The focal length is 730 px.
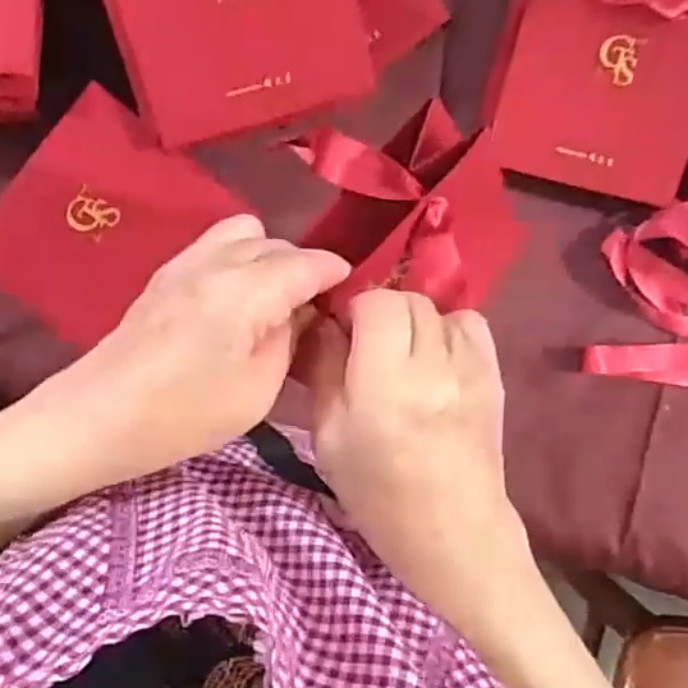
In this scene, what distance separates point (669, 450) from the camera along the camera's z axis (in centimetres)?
58.2

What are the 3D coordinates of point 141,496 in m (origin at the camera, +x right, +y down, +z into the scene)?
(-0.078, 0.059, 0.273)

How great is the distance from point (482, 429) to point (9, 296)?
0.369 meters

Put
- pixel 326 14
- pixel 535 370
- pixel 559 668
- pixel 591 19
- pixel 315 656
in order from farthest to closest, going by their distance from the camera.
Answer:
pixel 535 370 > pixel 591 19 > pixel 326 14 > pixel 559 668 > pixel 315 656

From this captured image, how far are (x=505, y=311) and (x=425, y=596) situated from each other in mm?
311

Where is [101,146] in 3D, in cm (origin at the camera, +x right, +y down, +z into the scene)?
(-15.8, -12.9, 46.3)

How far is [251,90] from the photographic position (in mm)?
456

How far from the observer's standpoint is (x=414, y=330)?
0.289 metres

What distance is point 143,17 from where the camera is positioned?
0.435m

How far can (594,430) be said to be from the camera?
1.878 ft

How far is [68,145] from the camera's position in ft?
1.514

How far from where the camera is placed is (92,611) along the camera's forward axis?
215 mm

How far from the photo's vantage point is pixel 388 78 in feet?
1.746

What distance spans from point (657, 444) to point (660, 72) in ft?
0.893

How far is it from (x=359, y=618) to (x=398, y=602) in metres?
0.042

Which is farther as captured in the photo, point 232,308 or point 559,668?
point 559,668

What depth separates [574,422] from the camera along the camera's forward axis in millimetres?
571

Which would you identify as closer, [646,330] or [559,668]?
[559,668]

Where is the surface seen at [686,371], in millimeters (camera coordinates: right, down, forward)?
(260, 21, 578)

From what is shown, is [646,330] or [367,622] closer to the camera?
[367,622]

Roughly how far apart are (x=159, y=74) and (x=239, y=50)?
0.171 feet

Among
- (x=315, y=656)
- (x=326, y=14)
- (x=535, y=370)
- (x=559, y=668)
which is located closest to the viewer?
(x=315, y=656)

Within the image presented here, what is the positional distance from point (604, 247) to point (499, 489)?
308 millimetres
